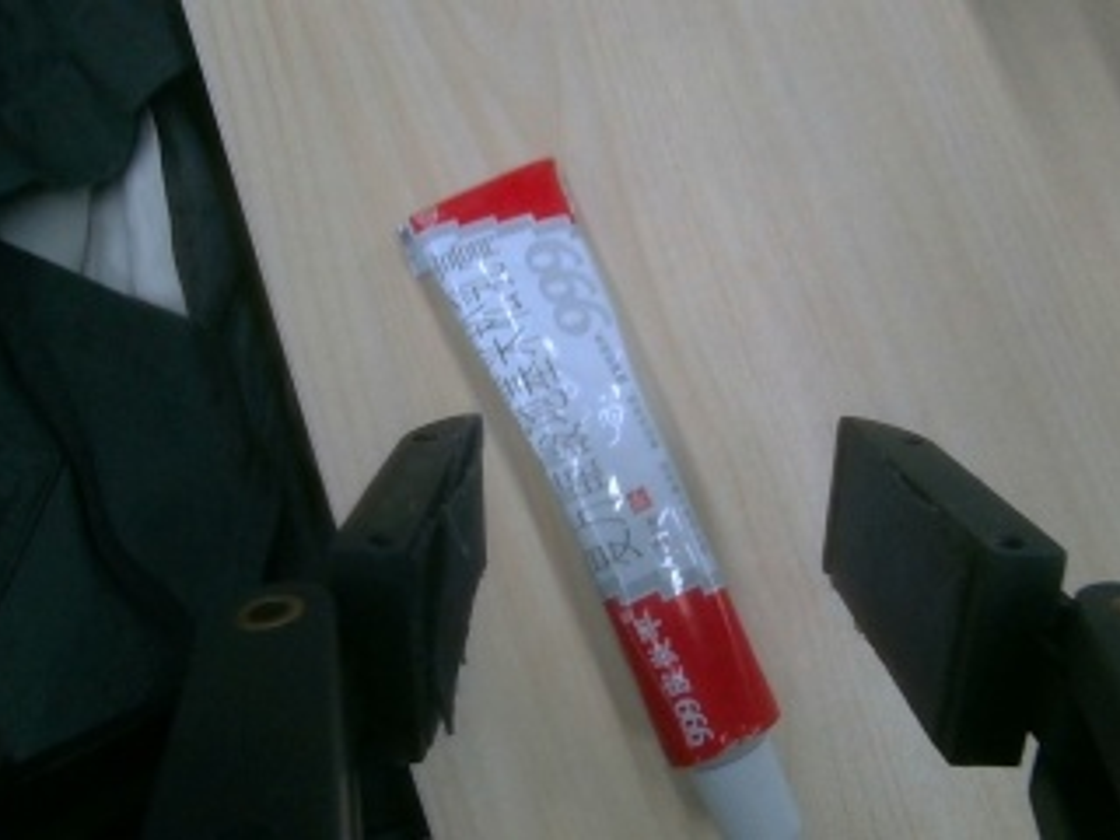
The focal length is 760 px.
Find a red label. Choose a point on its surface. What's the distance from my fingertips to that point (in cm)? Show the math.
Where the fingertips would meet: pixel (646, 464), depth ≈ 11.2 cm
Red label: pixel (698, 673), depth ≈ 13.2 cm
Forward = object depth - fingertip depth = 13.2 - 11.2 = 2.0 cm
Right of the fingertips ≈ 1.0 cm
Down from the fingertips ≈ 3.8 cm
Straight-line distance = sqrt(forward^2 + right^2 + down^2) = sqrt(2.0^2 + 1.0^2 + 3.8^2) = 4.4 cm
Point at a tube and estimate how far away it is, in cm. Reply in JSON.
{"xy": [491, 243], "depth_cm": 13.2}
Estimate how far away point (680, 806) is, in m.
0.138
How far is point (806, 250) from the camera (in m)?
0.152
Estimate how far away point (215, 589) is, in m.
0.228
